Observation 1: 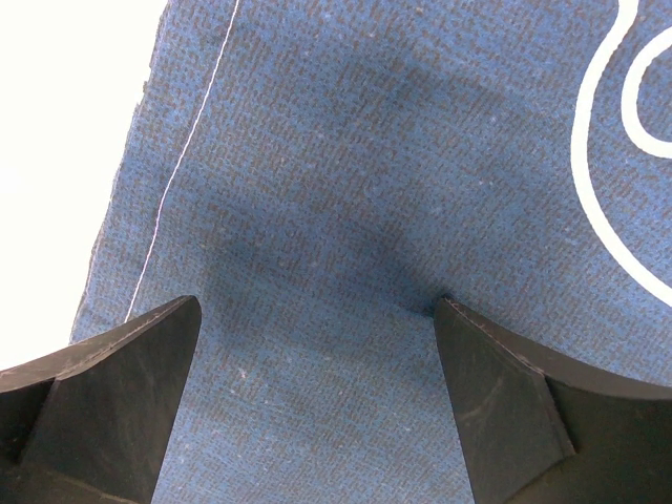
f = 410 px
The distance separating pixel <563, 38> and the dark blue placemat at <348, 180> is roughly 3 inches.
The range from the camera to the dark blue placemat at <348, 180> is 5 inches.
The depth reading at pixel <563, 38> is 4 inches.
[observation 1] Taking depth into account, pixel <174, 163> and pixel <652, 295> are 7 inches apart.
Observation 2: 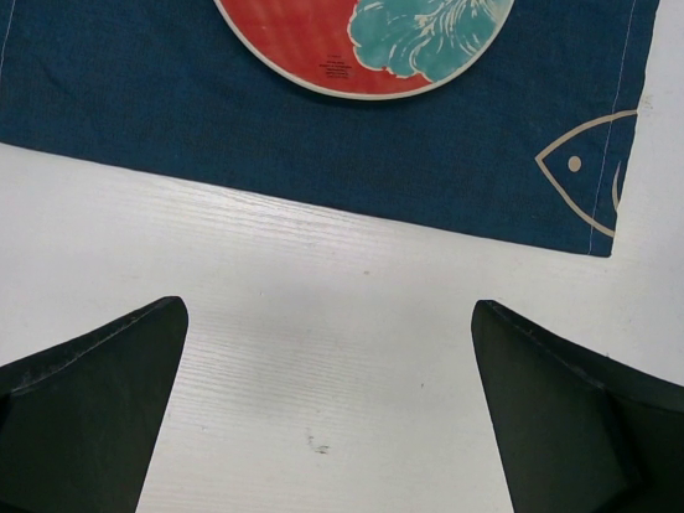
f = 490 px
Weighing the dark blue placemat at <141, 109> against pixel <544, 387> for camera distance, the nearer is pixel <544, 387>.
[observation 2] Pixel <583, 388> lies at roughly 3 inches from the camera.
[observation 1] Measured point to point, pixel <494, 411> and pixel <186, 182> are 5 inches apart.
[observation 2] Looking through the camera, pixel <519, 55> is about 14 inches away.
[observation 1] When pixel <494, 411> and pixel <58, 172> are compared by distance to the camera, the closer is pixel <494, 411>.
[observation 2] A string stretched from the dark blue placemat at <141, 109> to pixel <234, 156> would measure 3 inches.
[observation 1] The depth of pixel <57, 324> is 7 inches.
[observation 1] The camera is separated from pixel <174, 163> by 5 inches.
